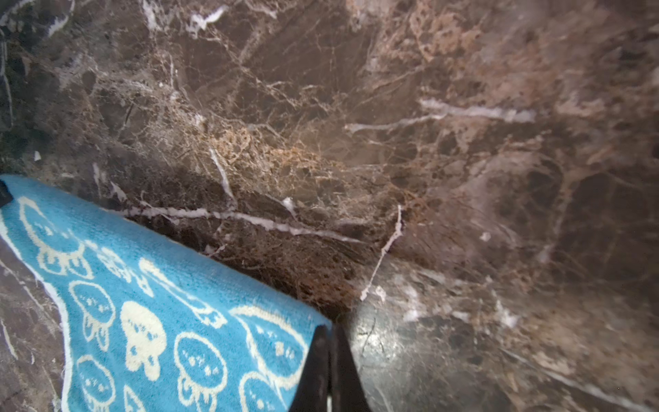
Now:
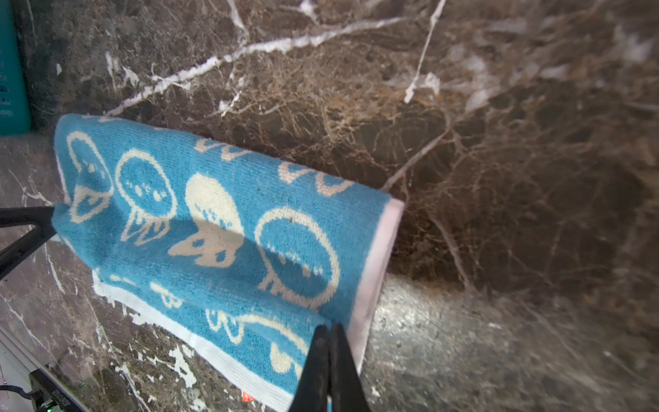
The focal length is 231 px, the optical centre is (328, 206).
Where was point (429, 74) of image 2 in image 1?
[379, 287]
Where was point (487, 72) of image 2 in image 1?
[418, 300]
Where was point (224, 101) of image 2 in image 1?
[210, 246]
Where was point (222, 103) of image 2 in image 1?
[209, 247]
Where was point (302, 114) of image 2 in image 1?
[279, 280]
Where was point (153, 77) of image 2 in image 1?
[142, 202]
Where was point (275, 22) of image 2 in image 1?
[261, 204]
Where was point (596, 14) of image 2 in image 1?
[485, 289]
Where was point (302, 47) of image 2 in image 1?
[283, 231]
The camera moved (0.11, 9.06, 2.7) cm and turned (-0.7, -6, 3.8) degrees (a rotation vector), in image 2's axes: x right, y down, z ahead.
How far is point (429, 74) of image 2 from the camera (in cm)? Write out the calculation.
Match in image 1: (379, 287)
Lens distortion: small, but non-square pixels can throw off triangulation
Depth ≈ 9.8 cm
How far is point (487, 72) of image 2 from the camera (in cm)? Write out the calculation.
Match in image 1: (418, 300)
Lens distortion: small, but non-square pixels can throw off triangulation
Depth ≈ 9.0 cm
